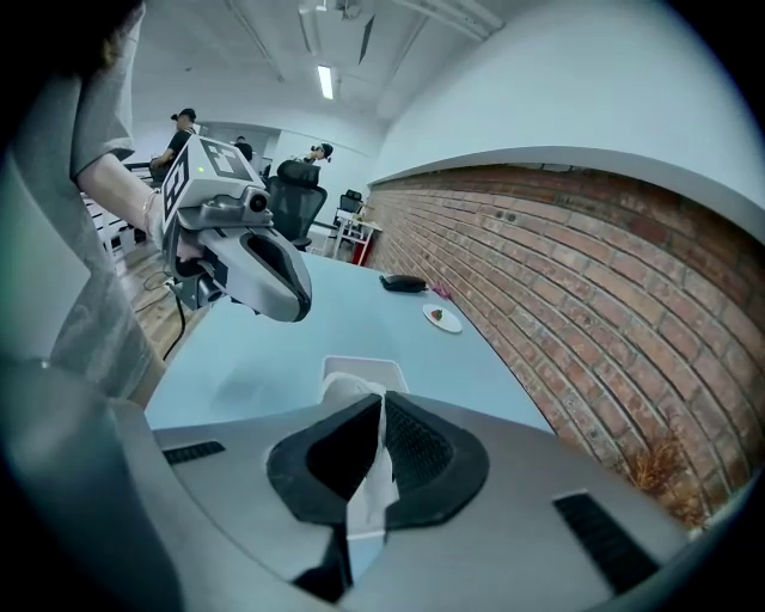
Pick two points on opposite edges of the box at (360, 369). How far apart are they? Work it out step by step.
Physical size ≈ 12.0 cm
Opposite edges: (324, 362), (401, 377)
Apparent size = √((401 - 324)² + (377 - 362)²) = 78 px
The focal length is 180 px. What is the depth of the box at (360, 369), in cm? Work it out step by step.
Depth = focal length × physical size / apparent size = 180 × 12.0 / 78 = 27.7 cm
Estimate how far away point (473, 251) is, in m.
0.757
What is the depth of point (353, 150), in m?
3.299
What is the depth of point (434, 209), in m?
1.144
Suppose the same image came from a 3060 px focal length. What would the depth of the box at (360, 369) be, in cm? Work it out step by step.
Depth = focal length × physical size / apparent size = 3060 × 12.0 / 78 = 470.8 cm
